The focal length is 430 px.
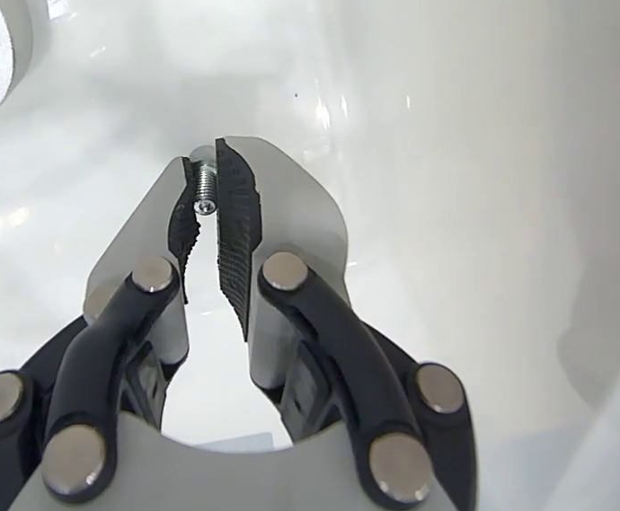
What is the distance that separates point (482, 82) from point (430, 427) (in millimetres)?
96

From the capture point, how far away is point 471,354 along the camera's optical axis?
0.257m

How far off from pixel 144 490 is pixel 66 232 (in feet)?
0.362

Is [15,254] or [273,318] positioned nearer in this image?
[273,318]

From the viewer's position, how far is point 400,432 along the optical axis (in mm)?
70

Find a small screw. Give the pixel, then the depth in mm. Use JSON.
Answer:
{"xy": [205, 178], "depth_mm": 123}

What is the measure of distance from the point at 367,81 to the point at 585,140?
0.081 metres

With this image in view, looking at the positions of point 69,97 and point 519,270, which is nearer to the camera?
point 69,97

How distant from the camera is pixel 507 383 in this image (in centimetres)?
29.1

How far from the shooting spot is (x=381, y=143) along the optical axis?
13.5 cm

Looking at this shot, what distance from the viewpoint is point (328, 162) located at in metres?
0.137

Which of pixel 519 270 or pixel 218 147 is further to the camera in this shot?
pixel 519 270

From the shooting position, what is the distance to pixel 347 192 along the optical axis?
0.149 meters

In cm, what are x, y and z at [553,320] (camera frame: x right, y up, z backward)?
(11.7, -3.1, -23.8)

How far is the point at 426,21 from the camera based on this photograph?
107mm

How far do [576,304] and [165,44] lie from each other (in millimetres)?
220

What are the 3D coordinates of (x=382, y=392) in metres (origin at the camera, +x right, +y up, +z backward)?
(0.010, -0.021, -0.075)

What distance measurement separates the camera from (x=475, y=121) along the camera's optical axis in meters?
0.135
